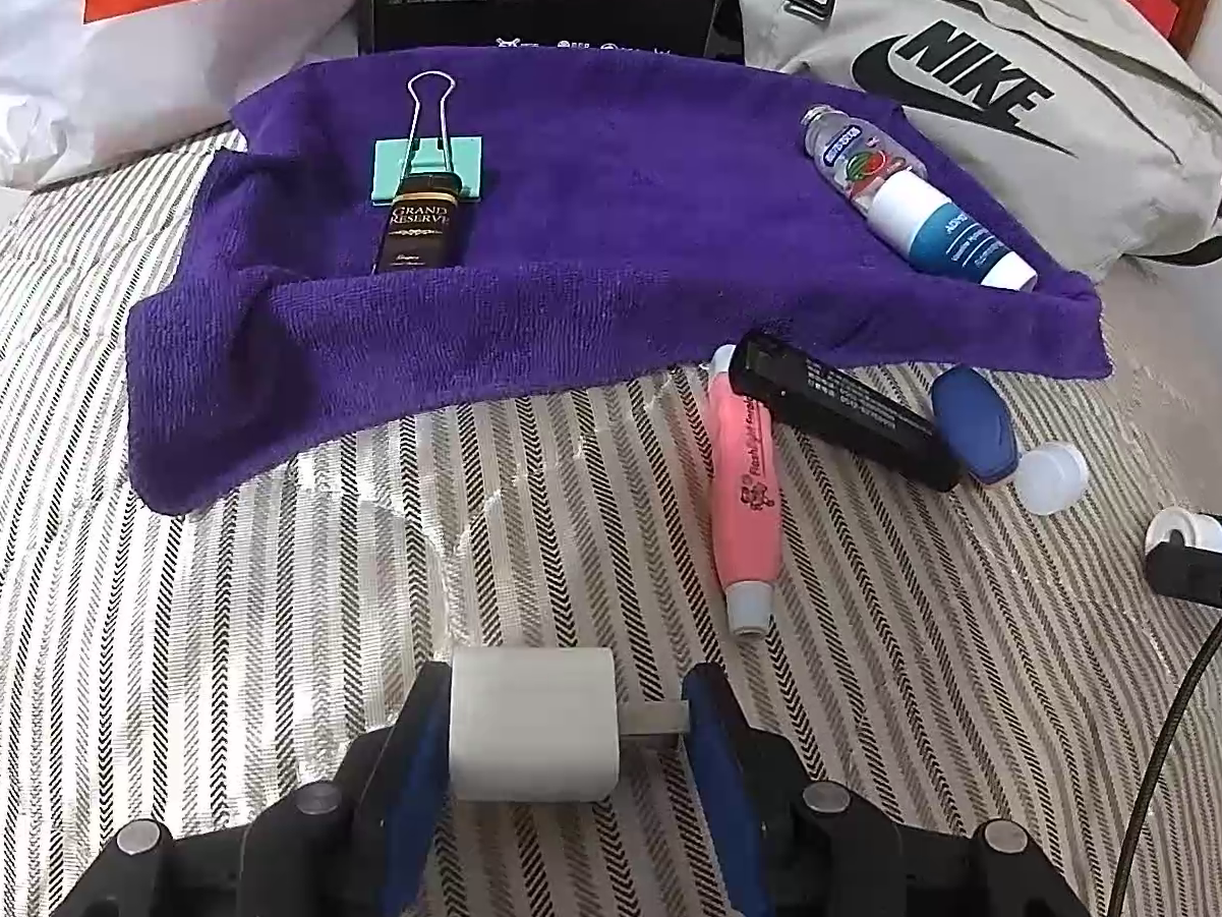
Q: Rotating the picture 90 degrees counterclockwise, which would sit farther left, the teal binder clip or the smooth white USB plug?
Options: the smooth white USB plug | the teal binder clip
A: the teal binder clip
Q: If the camera fired its flash, would the smooth white USB plug catch more of that light than the pink tube @ x=743, y=496?
Options: yes | no
A: yes
Q: If the camera faces along -z, as in OpenGL, which would have the smaller z coordinate, the teal binder clip or the smooth white USB plug?
Options: the teal binder clip | the smooth white USB plug
A: the teal binder clip
Q: In a photo editor, should I drag the teal binder clip left or right to bring it horizontally closer to the pink tube @ x=743, y=496?
Options: left | right
A: right
Q: If this photo were mirrored by mistake, on which side of the pink tube @ x=743, y=496 would the teal binder clip appear, left or right?
Options: left | right
A: right
